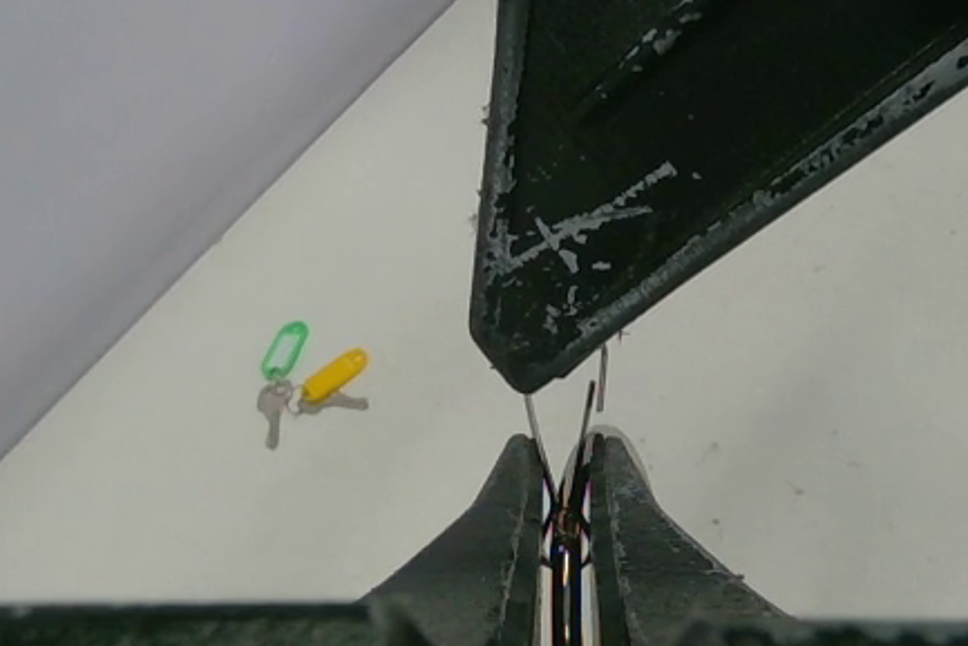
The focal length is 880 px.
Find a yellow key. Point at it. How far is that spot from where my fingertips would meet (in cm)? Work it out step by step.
Where the fingertips would meet: at (578, 454), depth ≈ 14.9 cm
Yellow key: at (349, 363), depth ≈ 56.9 cm
Ahead = object depth − fingertip depth = 56.9 − 14.9 = 42.0 cm
Right of the fingertips ≈ -14.8 cm
Down from the fingertips ≈ -0.9 cm
Distance = √(ahead² + right² + down²) = √(42.0² + (-14.8)² + (-0.9)²) = 44.5 cm
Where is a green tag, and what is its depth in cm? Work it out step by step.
Pixel: (280, 356)
Edge pixels: (270, 379), (298, 323)
Size in the image = √((298 − 270)² + (379 − 323)²) = 63 px
Physical size ≈ 4.4 cm
Depth = focal length × physical size / size in the image = 880 × 4.4 / 63 = 61.5 cm
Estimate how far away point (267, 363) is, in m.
0.598
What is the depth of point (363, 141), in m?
0.730
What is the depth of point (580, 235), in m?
0.111
